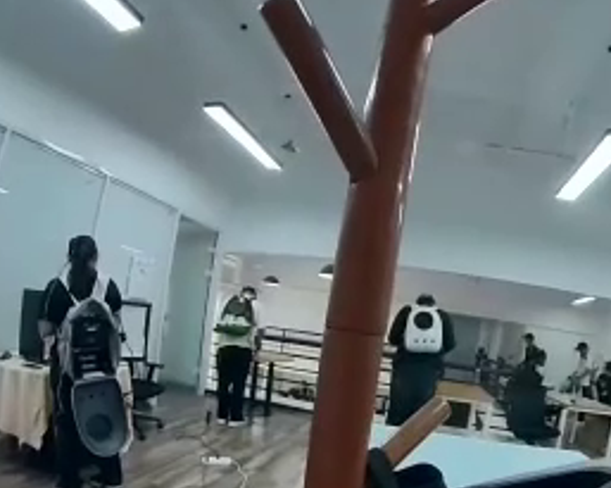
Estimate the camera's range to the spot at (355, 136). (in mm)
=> around 172 millimeters
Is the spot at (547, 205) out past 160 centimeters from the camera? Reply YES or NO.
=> YES
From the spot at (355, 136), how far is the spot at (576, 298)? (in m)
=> around 4.965 meters
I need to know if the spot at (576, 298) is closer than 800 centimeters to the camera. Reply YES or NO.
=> YES
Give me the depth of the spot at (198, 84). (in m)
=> around 3.835 meters
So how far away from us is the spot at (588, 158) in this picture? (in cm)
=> around 219.7 centimeters
